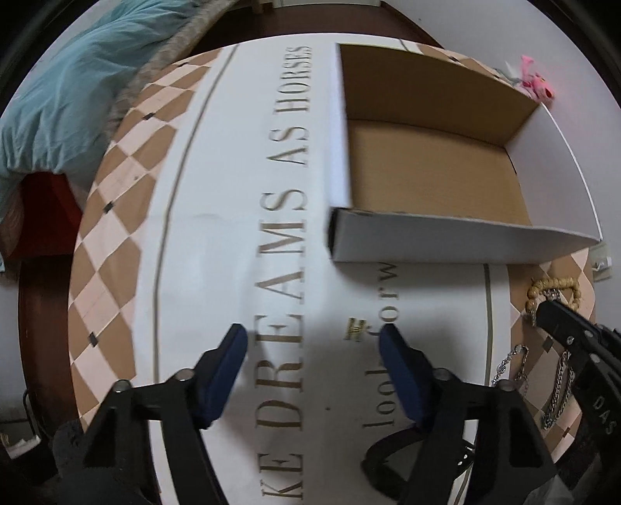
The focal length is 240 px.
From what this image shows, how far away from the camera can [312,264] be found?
0.14 meters

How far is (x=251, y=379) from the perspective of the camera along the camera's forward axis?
12.4 cm

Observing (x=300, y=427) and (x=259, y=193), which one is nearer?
(x=300, y=427)

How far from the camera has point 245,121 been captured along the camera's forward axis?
168 mm

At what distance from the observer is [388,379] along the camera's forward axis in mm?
121

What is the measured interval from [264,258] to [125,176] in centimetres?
17.2

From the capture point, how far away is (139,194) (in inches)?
6.22

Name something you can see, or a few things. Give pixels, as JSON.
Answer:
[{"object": "gold ring", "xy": [355, 328]}]

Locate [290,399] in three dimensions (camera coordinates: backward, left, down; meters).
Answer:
(-0.121, 0.013, 0.077)

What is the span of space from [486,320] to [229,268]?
0.17 meters

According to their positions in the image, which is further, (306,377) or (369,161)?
(369,161)

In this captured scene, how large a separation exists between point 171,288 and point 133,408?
0.10m

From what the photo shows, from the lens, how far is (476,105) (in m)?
0.12

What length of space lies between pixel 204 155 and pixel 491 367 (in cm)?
26.2

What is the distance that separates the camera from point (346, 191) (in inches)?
2.76

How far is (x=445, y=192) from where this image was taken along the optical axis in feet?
0.47

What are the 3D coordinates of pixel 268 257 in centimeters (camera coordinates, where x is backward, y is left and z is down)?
(-14.0, 2.6, -0.4)

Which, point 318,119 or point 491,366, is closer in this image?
point 491,366
